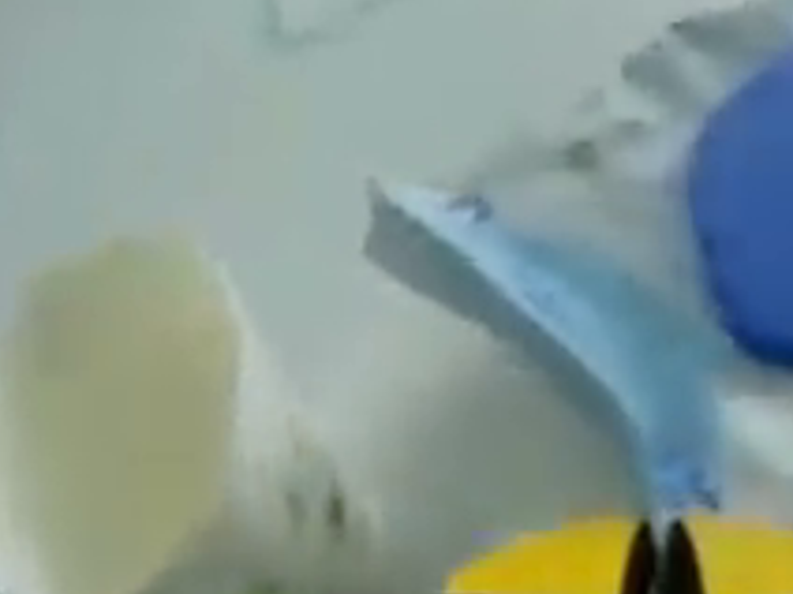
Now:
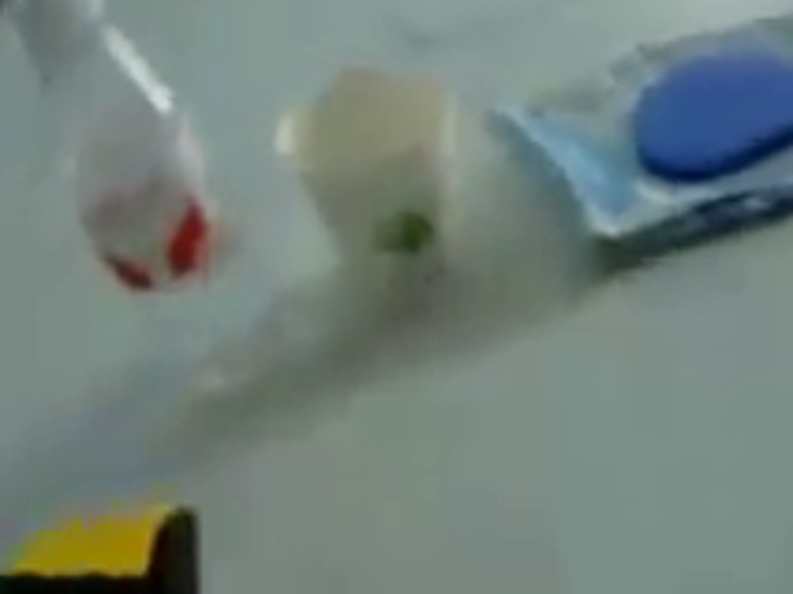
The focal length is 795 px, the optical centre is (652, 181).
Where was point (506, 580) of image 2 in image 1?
out of view
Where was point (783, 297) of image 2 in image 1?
out of view
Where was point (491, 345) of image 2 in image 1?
out of view
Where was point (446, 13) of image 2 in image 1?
out of view
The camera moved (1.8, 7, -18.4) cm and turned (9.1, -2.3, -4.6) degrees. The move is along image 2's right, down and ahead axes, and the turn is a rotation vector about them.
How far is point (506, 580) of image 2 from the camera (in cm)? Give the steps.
Same point in image 1: out of view, so can't triangulate
Depth ≈ 21.7 cm
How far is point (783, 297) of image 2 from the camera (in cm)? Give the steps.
Same point in image 1: out of view, so can't triangulate
Depth ≈ 29.9 cm
